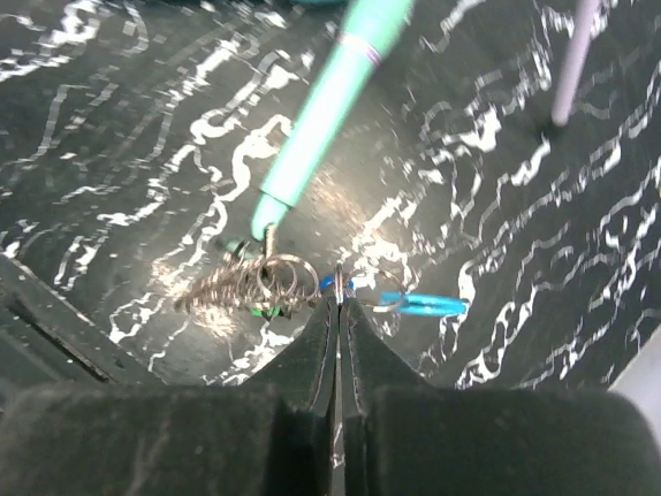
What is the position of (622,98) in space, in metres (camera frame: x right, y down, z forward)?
(0.277, -0.142, 0.415)

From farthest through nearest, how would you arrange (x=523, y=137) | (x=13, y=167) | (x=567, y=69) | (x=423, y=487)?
(x=523, y=137), (x=13, y=167), (x=567, y=69), (x=423, y=487)

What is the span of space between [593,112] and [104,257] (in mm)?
453

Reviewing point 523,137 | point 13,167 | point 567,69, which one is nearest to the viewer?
point 567,69

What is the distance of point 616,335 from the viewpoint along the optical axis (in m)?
0.423

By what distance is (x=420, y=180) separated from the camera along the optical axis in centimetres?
39.6

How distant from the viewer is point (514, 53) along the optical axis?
0.402 meters

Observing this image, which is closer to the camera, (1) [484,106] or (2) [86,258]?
(2) [86,258]

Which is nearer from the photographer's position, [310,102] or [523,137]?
[310,102]

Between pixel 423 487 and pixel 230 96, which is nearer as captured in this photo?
pixel 423 487

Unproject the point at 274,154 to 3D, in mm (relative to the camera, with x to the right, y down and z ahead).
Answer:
(-47, -78, 382)

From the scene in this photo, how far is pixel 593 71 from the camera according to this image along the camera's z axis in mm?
411

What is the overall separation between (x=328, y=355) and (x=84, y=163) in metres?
0.348

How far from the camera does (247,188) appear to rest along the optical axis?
38.0 centimetres

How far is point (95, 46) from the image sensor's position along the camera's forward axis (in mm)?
364

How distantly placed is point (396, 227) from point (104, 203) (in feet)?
0.797

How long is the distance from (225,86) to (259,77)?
3.0 cm

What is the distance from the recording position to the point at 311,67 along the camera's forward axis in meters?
0.382

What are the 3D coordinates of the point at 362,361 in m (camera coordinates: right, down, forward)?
(0.006, 0.023, 0.090)

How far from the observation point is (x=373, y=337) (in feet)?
0.342

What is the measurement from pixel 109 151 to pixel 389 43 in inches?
9.51

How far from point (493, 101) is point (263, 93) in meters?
0.204

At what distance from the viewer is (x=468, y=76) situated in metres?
0.398
